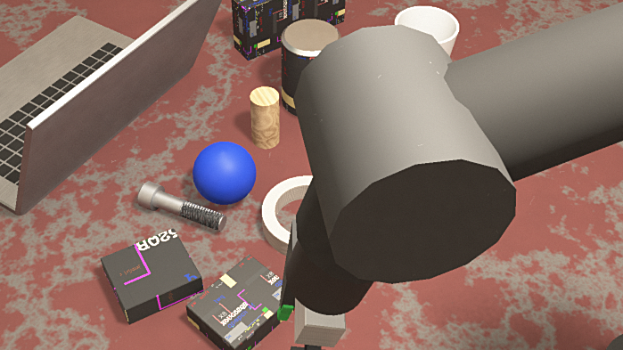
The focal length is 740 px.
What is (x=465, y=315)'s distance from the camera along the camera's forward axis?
0.772 m

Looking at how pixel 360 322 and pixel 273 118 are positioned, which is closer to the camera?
pixel 360 322

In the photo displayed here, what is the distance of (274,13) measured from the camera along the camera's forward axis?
1.020 meters

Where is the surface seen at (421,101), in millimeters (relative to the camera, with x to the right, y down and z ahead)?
(46, -30, 311)

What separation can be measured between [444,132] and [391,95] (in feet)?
0.095

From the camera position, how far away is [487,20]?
1.124m

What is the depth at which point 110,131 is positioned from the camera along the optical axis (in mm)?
904

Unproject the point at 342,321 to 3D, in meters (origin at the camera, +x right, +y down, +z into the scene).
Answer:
(0.018, 0.084, 0.430)

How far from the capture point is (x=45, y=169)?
0.794 meters

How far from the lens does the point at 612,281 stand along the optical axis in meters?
0.806

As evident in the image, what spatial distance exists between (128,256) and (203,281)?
8.3 cm

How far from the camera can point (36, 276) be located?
79.0 cm

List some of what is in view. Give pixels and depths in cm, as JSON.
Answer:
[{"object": "bolt", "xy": [178, 206], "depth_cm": 83.1}, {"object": "box", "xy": [238, 308], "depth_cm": 73.7}]

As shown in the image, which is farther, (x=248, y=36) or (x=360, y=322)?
(x=248, y=36)

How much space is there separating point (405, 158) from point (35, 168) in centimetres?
57.4

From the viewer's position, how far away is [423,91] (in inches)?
12.43

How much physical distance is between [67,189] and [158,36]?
0.224 meters
